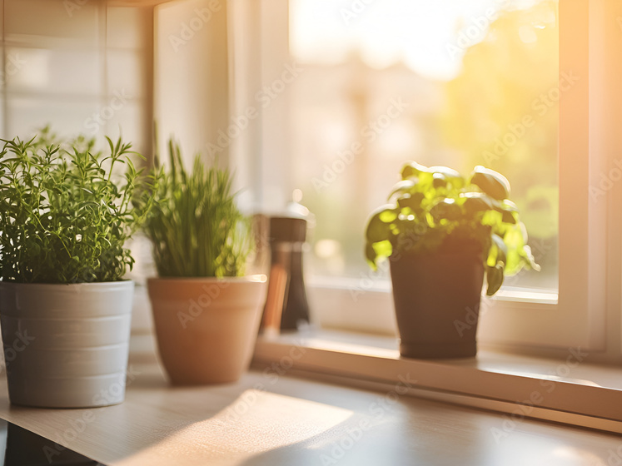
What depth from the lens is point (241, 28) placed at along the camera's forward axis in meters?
1.57

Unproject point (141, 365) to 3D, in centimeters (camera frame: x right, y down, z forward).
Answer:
(-31, 24, 135)

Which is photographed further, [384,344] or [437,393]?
[384,344]

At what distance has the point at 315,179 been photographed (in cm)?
159

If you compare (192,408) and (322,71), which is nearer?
(192,408)

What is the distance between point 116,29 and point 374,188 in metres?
0.58

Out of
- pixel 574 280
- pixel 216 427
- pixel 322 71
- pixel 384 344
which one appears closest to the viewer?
pixel 216 427

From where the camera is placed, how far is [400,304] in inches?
42.3

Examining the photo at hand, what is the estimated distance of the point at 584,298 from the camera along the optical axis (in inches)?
41.2

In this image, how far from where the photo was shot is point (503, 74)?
1.22 metres

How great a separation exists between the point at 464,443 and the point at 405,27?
859 millimetres

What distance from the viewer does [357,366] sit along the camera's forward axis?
115 cm

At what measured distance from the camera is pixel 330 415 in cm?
96

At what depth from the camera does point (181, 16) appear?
4.74 ft

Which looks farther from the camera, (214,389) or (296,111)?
(296,111)

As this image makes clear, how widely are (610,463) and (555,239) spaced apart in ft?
1.55

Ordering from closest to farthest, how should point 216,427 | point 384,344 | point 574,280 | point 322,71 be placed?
point 216,427 < point 574,280 < point 384,344 < point 322,71

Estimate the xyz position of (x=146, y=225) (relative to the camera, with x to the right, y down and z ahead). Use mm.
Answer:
(-268, -13, 1192)

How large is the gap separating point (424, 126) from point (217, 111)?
17.0 inches

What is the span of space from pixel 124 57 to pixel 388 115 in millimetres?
513

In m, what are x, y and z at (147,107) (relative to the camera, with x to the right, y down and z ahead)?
(-0.31, -0.24, 1.41)

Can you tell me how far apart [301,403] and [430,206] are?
1.11ft

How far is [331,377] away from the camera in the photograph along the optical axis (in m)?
1.21
